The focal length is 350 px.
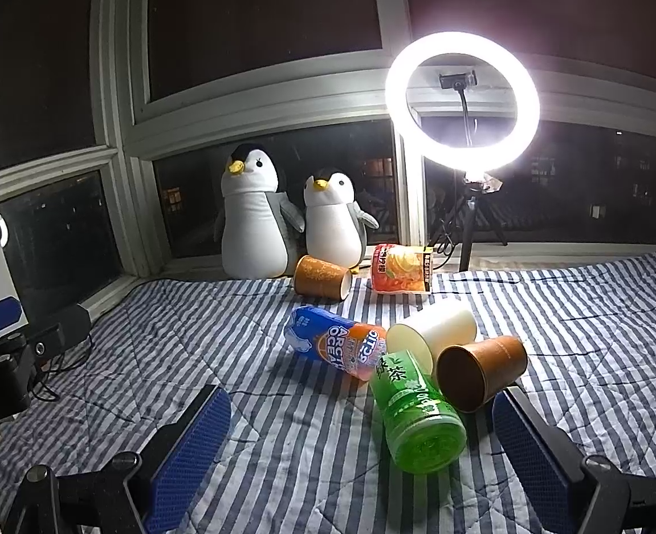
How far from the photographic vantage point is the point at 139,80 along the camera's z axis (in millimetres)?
742

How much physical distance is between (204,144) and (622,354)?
3.069ft

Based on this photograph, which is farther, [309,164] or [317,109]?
[309,164]

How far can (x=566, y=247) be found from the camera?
0.700 metres

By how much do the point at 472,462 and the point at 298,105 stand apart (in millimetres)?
701

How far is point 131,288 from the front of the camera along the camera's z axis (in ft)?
2.833

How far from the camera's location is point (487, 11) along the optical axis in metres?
0.547

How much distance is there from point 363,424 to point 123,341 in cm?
48.0

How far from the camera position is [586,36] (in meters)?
0.499

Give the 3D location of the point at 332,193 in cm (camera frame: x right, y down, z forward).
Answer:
(0.8, -14.7, 69.0)

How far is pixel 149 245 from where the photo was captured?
91.8cm

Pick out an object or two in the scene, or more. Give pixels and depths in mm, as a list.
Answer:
- quilt [615,380]: 303 mm

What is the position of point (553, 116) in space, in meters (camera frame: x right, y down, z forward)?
(0.475, -0.337, 0.597)

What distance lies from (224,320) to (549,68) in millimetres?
834

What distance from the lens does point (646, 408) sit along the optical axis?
0.247 m

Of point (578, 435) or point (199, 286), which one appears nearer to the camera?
point (578, 435)

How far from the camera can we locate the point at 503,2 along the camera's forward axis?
52.8cm

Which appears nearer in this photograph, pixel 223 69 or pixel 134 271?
pixel 223 69
